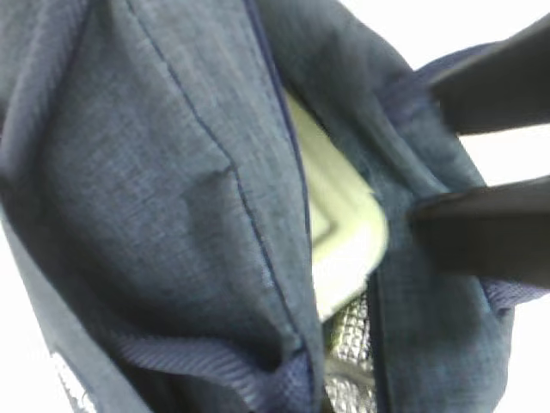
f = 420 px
- Say whether the point at (32, 384) is located less than 100 mm from the camera that shot this. Yes or no?
= no
- What's the camera depth reading for the point at (528, 329) (millimetres)? Just the number.
= 364
- How far is the point at (22, 325) to the point at (11, 268) (millimetres)? Just the number.
= 33
- Between the point at (32, 384) and the point at (528, 329), how far is it (millimetres)? Just the number.
= 374
